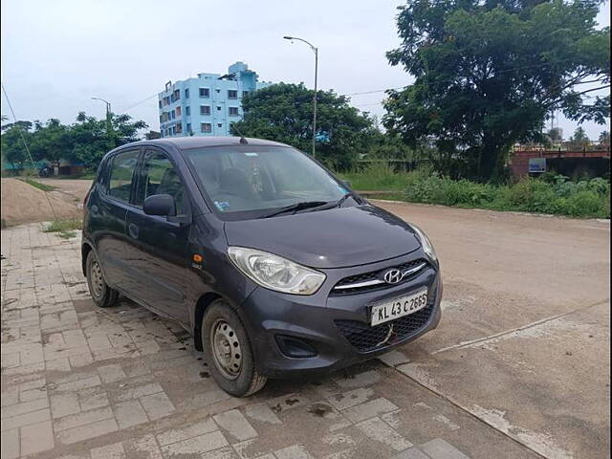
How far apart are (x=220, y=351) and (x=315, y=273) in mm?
904

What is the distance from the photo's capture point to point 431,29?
60.5ft

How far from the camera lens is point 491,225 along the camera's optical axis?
1070 centimetres

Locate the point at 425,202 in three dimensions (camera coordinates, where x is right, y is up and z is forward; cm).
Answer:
(410, 94, 1661)

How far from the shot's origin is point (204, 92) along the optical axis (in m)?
55.1

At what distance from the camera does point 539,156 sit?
222 centimetres

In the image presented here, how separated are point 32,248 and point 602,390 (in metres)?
8.76

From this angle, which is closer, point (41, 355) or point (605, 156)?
point (605, 156)

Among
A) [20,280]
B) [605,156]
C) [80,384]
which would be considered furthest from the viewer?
[20,280]

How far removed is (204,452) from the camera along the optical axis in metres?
2.55

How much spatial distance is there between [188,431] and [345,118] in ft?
107

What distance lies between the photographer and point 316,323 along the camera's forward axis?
2707 millimetres

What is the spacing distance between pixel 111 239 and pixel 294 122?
98.8 ft

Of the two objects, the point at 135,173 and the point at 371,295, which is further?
the point at 135,173

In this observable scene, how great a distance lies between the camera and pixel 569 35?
8.37 meters

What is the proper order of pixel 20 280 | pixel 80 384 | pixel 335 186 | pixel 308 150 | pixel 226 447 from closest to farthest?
1. pixel 226 447
2. pixel 80 384
3. pixel 335 186
4. pixel 20 280
5. pixel 308 150

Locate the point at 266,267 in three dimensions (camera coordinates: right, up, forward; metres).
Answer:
(-0.23, -0.22, 2.82)

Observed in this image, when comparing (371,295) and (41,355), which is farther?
(41,355)

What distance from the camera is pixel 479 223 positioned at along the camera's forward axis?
11.1m

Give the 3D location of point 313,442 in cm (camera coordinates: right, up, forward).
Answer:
(4, -116, 262)

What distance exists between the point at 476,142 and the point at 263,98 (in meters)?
20.1

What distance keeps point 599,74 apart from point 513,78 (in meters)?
9.88

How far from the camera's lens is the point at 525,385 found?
10.5 feet
